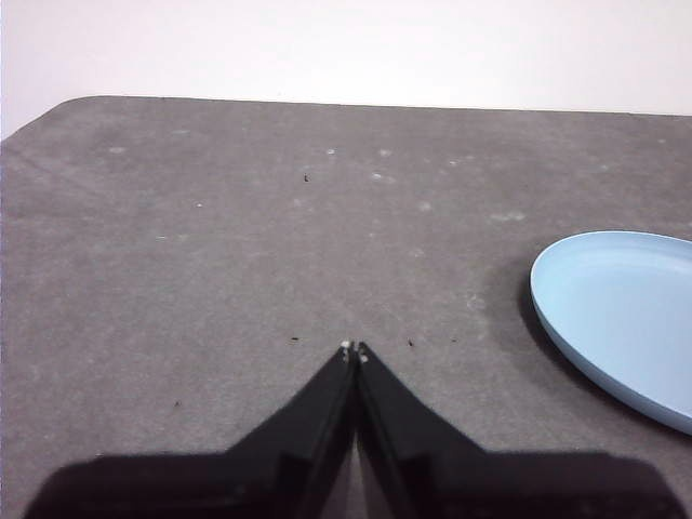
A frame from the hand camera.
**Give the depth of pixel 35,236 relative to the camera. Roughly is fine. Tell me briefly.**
From the lens, pixel 35,236 is about 388 millimetres away.

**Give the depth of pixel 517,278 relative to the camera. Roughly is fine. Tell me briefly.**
From the lens, pixel 517,278 is about 374 millimetres away.

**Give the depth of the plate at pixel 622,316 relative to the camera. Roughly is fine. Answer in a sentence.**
From the lens, the plate at pixel 622,316 is about 332 millimetres away.

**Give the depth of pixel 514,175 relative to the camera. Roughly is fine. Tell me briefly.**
From the lens, pixel 514,175 is about 538 millimetres away.

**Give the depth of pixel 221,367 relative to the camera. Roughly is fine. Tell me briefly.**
From the lens, pixel 221,367 is about 282 millimetres away.

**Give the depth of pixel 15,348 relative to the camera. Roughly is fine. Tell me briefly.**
From the lens, pixel 15,348 is about 286 millimetres away.

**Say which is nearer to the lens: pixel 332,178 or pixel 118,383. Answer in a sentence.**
Of pixel 332,178 and pixel 118,383, nearest the camera position is pixel 118,383.

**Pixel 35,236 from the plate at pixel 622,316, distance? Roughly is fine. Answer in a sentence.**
In the real scene, pixel 35,236 and the plate at pixel 622,316 are separated by 438 millimetres, point to point.

